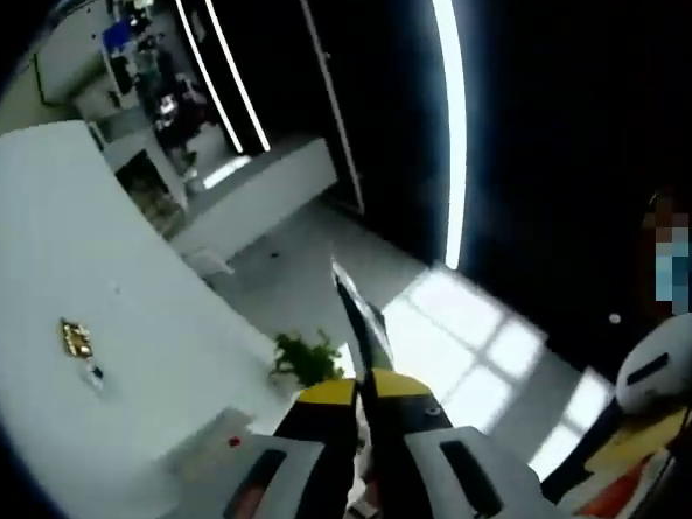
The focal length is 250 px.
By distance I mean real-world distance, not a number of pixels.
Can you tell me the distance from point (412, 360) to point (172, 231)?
312.5 cm

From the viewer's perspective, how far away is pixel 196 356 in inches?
22.57

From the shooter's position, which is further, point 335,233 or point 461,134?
point 335,233

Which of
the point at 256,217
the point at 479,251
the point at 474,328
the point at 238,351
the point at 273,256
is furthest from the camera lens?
the point at 273,256

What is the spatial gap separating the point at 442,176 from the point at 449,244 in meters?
0.706

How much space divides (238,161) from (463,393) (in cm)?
609.1

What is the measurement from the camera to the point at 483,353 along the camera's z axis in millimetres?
2200

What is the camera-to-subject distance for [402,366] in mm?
2357

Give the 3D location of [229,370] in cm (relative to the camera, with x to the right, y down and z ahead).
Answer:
(-39.5, 37.3, 71.1)

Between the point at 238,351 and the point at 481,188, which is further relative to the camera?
the point at 481,188

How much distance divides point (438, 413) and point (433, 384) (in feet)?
8.396

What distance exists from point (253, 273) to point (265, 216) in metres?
0.904

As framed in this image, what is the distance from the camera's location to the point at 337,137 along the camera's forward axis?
2.963 meters

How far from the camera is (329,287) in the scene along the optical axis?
3106 millimetres

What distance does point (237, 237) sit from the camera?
2.970m

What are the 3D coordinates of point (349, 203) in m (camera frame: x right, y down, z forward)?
(0.054, -0.899, 3.926)

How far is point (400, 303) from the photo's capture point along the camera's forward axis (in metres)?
2.795

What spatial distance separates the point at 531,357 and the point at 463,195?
1.924 metres

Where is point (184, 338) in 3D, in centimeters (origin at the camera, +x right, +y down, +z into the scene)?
(-46.6, 22.9, 58.1)

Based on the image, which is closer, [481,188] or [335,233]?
[481,188]

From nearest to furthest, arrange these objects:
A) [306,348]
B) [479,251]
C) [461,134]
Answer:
[306,348] < [461,134] < [479,251]

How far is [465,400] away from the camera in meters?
1.967

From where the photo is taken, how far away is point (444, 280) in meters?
2.858
